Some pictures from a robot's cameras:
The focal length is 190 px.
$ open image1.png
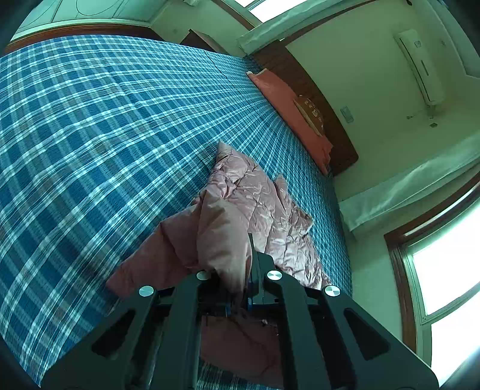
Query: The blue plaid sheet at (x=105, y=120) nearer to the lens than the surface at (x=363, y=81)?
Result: Yes.
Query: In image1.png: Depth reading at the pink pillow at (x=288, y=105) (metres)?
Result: Around 1.26 metres.
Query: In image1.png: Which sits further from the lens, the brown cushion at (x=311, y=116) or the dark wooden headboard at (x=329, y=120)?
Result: The dark wooden headboard.
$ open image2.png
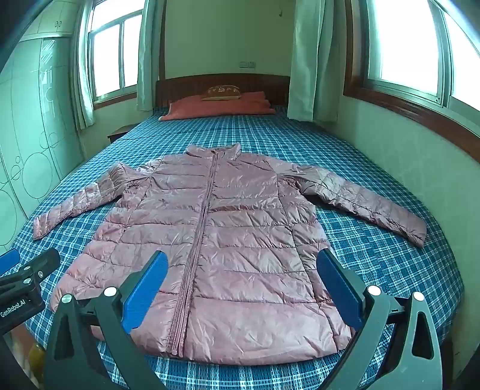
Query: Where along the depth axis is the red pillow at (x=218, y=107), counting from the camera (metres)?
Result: Around 1.42 metres.
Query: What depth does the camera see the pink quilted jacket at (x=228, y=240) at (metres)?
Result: Around 0.33 metres.
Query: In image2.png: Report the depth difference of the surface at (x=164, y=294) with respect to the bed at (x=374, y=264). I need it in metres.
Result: Around -0.06 metres.
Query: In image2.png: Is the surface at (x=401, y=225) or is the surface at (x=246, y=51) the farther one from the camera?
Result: The surface at (x=246, y=51).
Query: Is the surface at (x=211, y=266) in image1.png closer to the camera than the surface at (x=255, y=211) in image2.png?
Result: Yes.
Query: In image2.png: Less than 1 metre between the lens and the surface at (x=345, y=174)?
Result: Yes.
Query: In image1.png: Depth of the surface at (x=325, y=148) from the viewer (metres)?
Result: Around 1.44 metres.
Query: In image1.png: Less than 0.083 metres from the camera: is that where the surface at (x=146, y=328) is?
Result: Yes.
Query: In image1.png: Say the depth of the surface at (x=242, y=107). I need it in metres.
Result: Around 0.68 metres.
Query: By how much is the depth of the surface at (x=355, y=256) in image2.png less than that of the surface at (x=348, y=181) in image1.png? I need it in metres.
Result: 1.35 metres.
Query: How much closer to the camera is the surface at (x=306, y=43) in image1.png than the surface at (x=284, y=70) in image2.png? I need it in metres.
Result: 0.38 metres.
